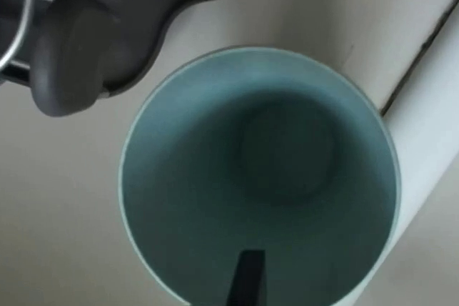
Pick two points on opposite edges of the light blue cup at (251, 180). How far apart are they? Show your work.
Actual size ≈ 8.7 cm
Opposite edges: (123, 150), (396, 215)
Size in the image = √((396 - 123)² + (215 - 150)²) = 281 px
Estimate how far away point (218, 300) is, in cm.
17.9
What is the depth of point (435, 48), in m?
0.27
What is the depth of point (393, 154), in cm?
15.8
